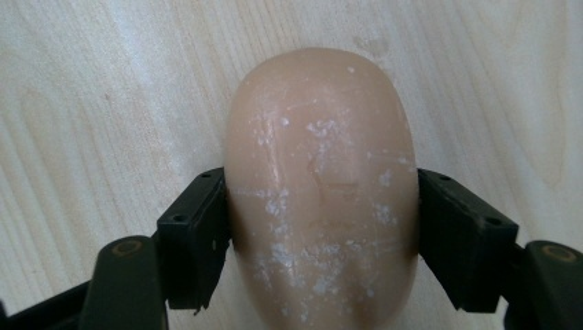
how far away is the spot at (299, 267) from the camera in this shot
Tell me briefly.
Somewhere near 71mm.
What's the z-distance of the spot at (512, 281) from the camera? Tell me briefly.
About 63mm from the camera.
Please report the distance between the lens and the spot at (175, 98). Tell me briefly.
About 103mm from the camera.
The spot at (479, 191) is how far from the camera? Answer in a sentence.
Its depth is about 111mm.
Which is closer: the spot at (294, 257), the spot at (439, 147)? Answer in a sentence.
The spot at (294, 257) is closer to the camera.
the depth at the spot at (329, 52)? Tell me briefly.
Maybe 77mm.
